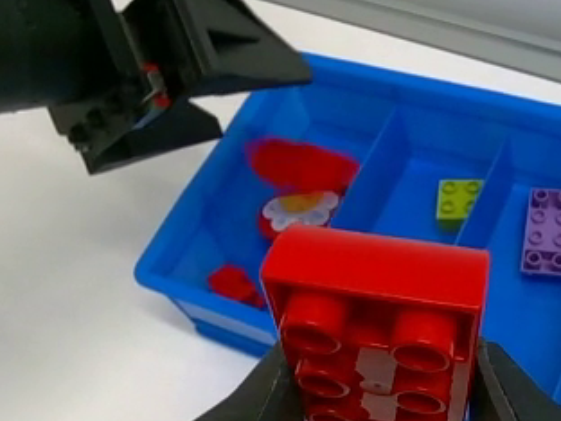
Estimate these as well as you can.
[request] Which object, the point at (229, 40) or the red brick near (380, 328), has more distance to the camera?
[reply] The point at (229, 40) is further away.
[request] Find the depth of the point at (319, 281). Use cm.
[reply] I'd say 10.1 centimeters.
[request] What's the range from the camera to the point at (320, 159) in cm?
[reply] Looks like 50.5 centimeters.
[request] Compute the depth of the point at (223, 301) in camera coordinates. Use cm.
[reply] 41.0 centimeters from the camera.
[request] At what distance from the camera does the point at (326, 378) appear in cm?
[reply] Estimated at 12.1 centimeters.
